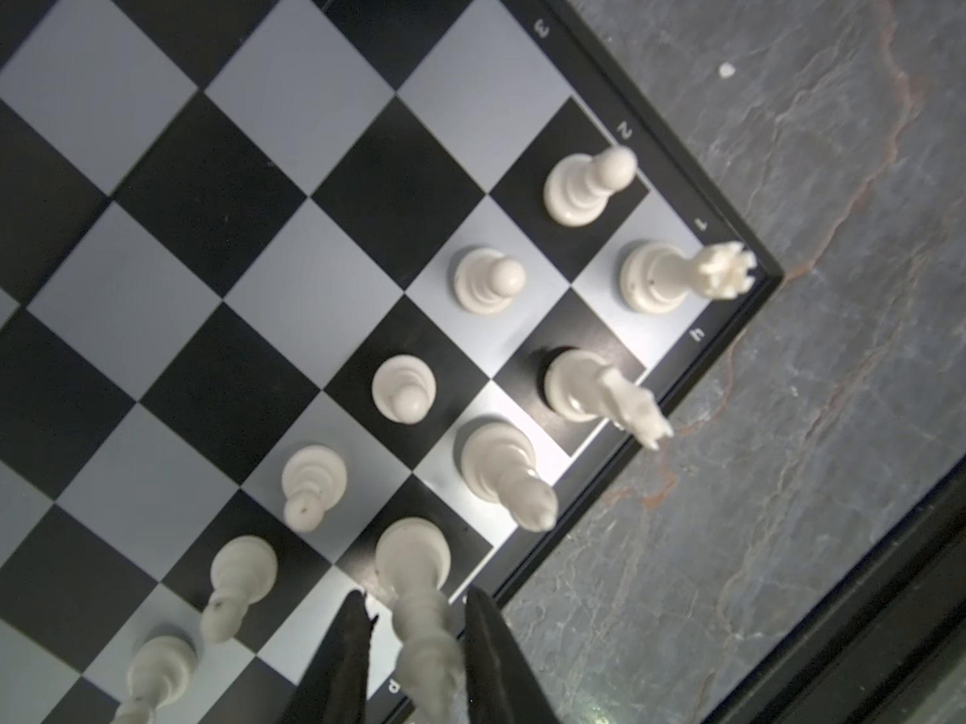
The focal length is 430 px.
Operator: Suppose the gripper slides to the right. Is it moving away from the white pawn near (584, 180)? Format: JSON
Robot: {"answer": false}
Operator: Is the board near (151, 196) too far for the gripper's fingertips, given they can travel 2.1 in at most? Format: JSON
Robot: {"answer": true}
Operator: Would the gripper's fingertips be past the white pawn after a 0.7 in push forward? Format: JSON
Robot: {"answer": false}
